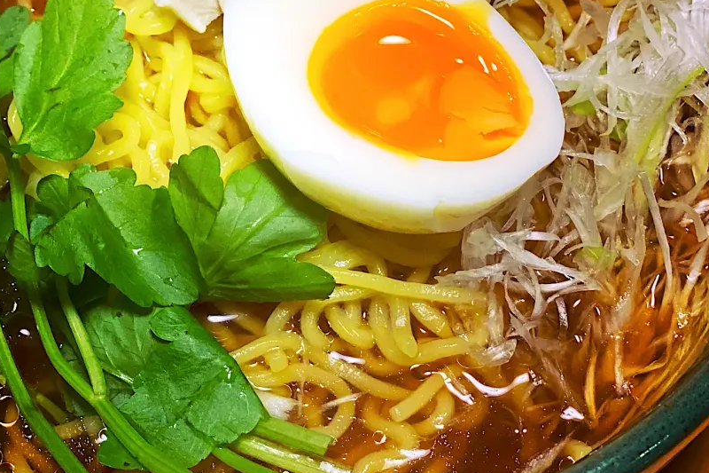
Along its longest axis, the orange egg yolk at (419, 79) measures 3.5 cm.
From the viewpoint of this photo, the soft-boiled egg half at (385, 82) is 21.1 cm away.
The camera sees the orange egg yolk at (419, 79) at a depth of 21.2 cm.
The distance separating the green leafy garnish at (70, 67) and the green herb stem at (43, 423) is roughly 5.2 cm.
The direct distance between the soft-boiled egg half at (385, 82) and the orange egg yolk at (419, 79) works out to 0.5 cm.
